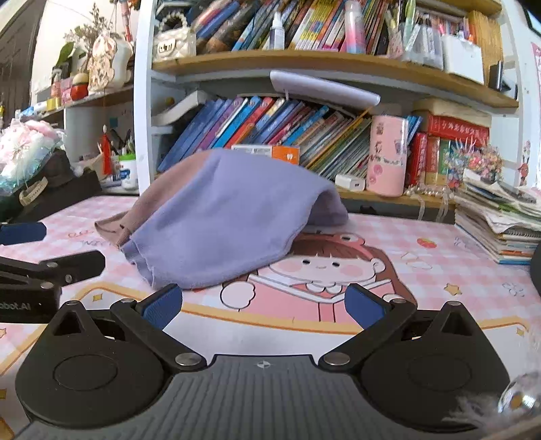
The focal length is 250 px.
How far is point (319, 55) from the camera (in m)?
0.404
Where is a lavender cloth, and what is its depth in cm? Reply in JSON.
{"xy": [237, 219], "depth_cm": 31.5}
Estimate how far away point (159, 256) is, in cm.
29.1
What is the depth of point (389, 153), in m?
0.435
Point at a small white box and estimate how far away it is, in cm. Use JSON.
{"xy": [350, 182], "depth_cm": 48.2}
